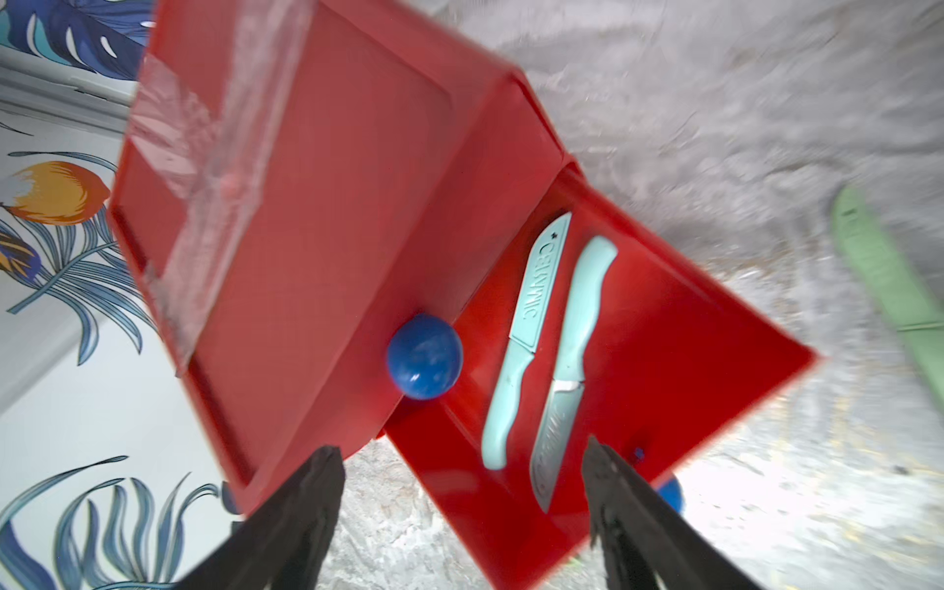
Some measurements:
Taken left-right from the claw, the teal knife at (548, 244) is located 5.4 centimetres right.
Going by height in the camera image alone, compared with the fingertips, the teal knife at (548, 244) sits higher.
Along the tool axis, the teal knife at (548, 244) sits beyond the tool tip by 13.9 centimetres.
